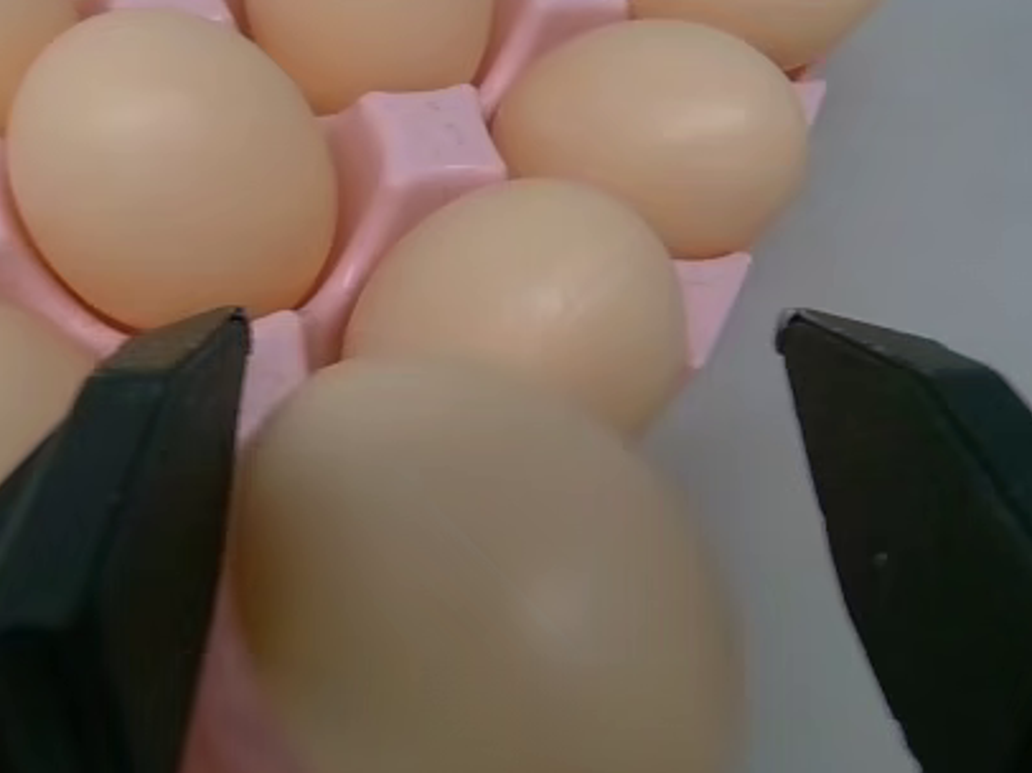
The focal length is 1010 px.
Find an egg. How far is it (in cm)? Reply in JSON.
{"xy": [484, 603], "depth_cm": 7.8}
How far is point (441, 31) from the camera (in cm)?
14.8
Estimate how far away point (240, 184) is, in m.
0.119
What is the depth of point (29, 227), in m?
0.119
